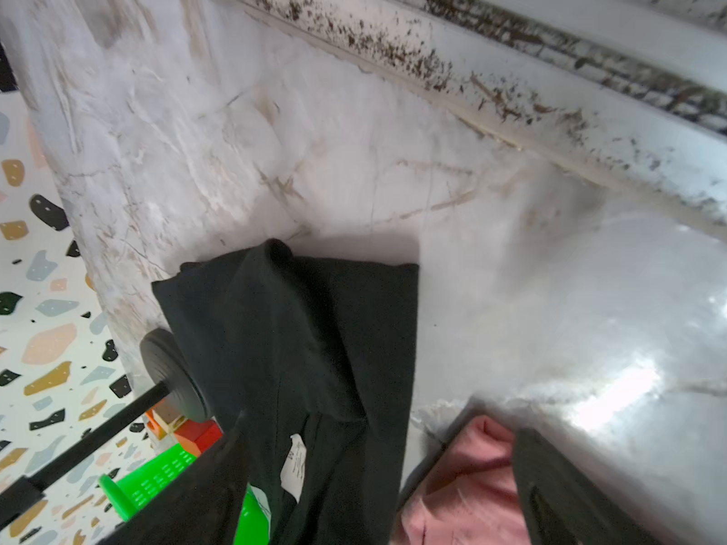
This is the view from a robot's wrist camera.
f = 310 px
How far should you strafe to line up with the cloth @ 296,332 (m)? Left: 0.047 metres.
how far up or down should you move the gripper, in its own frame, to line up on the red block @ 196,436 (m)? Down: 0.234 metres.
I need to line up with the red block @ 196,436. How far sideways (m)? Left: 0.220 metres.
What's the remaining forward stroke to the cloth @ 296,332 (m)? Around 0.070 metres.
